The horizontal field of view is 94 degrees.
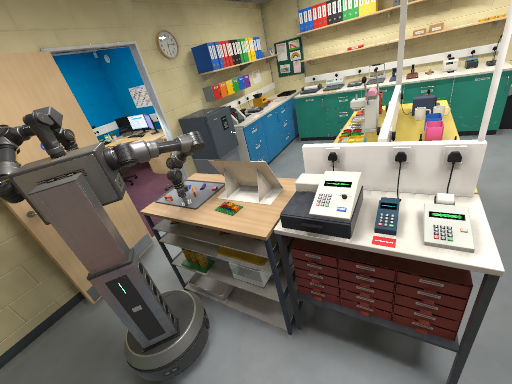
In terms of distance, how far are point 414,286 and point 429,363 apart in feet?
1.996

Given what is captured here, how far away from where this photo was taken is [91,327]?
201.8cm

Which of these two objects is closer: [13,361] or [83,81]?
[13,361]

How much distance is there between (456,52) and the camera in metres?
3.550

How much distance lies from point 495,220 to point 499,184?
2.181ft

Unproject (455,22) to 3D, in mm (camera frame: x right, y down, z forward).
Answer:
(2855, -2425, 3427)

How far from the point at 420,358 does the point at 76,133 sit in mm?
2989

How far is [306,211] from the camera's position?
45.14 inches

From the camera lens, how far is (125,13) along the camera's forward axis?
2450 mm

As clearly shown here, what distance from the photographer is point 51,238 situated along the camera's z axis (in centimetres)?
192.0

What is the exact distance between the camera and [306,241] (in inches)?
51.53

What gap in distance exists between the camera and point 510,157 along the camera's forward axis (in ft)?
9.301

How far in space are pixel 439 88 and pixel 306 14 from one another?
2380 mm

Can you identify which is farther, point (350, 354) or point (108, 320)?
point (108, 320)

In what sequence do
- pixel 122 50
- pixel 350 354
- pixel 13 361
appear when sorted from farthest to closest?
pixel 122 50 → pixel 13 361 → pixel 350 354

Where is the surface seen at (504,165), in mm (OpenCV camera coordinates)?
(2828, -302, 2726)

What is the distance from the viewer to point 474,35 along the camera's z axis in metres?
3.404

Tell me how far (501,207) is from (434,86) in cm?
200.5

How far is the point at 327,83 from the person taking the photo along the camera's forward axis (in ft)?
14.252

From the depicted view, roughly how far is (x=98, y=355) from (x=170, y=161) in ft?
5.161

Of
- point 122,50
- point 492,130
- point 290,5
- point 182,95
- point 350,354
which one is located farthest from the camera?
point 122,50

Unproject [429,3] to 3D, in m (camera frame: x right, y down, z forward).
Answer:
(2.502, -2.718, 3.454)

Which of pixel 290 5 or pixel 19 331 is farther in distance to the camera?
pixel 290 5
